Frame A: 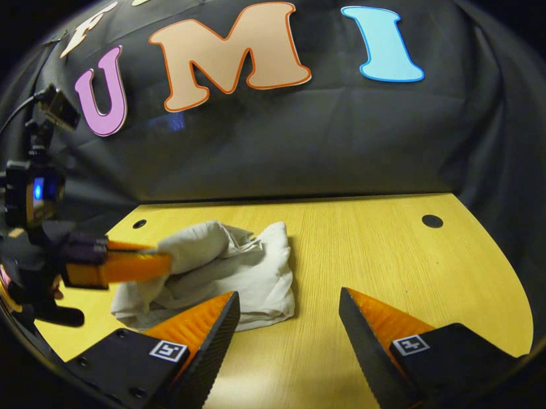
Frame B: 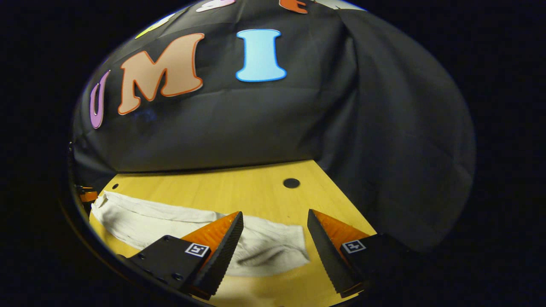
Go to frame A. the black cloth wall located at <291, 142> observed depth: 0.471 metres
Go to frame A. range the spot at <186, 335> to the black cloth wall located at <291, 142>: 0.462 metres
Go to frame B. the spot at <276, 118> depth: 0.449 metres
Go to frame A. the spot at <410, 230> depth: 0.386 metres
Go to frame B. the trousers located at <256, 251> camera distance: 0.200 metres
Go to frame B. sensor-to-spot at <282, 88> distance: 0.410 metres
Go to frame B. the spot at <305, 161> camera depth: 0.554 metres
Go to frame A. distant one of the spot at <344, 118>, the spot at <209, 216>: The spot at <209, 216>
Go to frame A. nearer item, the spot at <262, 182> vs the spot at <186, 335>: The spot at <186, 335>
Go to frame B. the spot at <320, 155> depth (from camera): 0.566 metres
